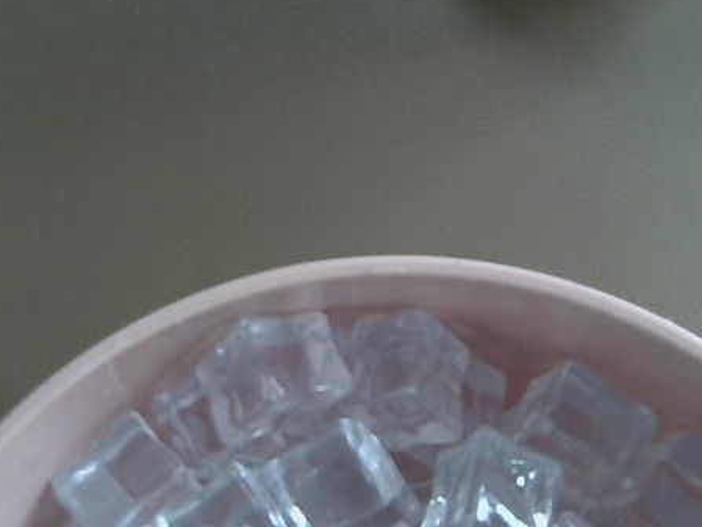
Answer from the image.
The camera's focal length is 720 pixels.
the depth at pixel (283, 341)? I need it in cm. Estimated at 15.3 centimeters.
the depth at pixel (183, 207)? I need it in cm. The depth is 22.7 centimeters.
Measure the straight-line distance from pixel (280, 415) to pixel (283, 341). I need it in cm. approx 1.7 centimeters
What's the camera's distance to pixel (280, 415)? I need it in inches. Depth: 6.2 inches.
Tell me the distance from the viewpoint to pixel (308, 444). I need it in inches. The camera is 6.3 inches from pixel (308, 444).
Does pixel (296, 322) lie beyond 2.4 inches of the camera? Yes.
